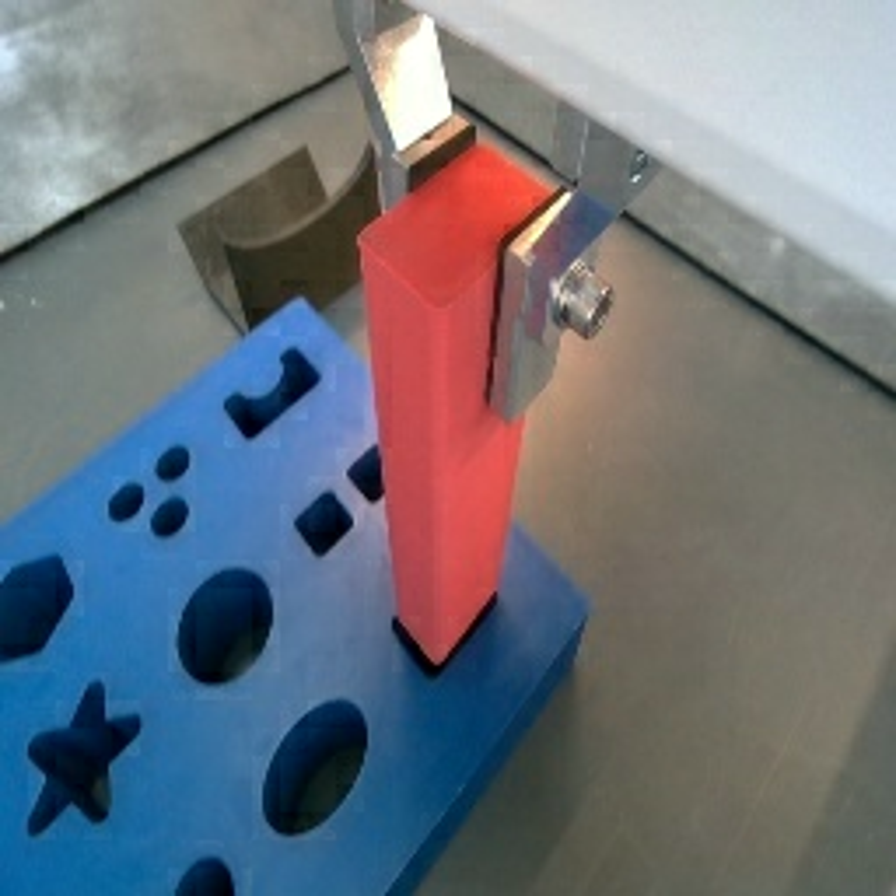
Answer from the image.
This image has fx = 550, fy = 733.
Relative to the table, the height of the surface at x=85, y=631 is 50 millimeters.
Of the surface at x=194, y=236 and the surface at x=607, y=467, the surface at x=194, y=236 is higher.
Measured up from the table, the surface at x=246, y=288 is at 43 millimeters.
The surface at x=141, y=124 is 22 millimeters above the table.
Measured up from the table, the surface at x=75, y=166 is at 18 millimeters.
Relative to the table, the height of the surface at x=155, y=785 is 50 millimeters.
